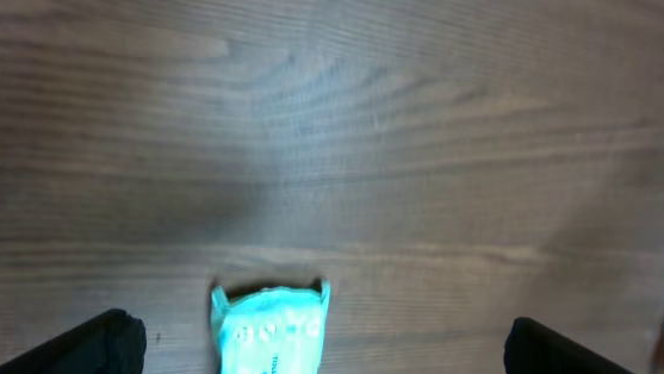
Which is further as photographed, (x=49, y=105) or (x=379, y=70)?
(x=379, y=70)

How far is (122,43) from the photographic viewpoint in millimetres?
202

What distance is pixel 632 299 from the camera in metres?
0.394

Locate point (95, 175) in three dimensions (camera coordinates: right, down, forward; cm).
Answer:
(-13.1, -0.6, 20.9)

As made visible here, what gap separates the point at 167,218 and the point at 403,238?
16.2cm

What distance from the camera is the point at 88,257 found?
0.706 ft

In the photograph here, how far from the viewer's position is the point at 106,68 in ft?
0.662

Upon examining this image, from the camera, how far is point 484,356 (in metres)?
0.338

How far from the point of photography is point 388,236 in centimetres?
28.0

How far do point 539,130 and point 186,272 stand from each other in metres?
0.282

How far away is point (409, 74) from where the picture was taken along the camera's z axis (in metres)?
0.262

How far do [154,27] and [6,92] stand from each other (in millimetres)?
80

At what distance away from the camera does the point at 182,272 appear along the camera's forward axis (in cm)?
23.5

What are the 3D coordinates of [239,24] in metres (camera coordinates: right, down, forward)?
(-0.053, -0.093, 0.220)

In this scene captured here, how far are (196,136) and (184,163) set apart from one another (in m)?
0.017

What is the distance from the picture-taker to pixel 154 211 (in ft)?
0.732

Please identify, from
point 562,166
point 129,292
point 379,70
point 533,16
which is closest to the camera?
point 129,292

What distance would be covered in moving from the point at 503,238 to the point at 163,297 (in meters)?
0.259

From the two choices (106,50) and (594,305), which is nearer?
(106,50)

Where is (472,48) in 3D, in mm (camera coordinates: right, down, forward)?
(98, -97, 275)

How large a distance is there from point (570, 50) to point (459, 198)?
14.5 centimetres

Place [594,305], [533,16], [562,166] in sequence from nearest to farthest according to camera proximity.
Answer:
1. [533,16]
2. [562,166]
3. [594,305]

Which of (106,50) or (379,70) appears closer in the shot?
(106,50)
